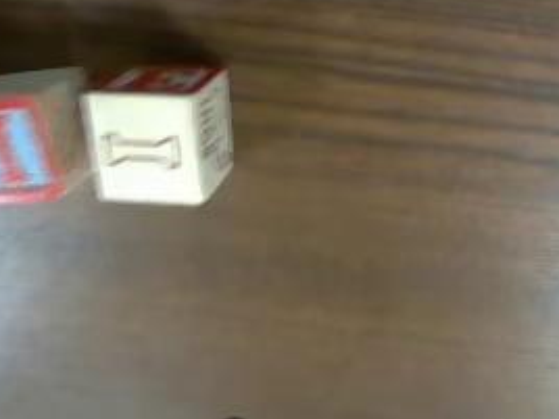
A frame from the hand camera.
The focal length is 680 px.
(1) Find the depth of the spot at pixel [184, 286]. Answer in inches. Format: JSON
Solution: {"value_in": 9.4}
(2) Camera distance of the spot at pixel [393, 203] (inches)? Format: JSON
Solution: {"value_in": 8.2}
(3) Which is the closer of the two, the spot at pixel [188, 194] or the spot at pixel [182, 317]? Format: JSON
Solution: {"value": "spot at pixel [188, 194]"}
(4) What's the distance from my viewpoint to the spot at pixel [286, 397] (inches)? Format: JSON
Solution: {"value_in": 9.9}
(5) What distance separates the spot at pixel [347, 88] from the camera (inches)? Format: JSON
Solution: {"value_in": 7.7}
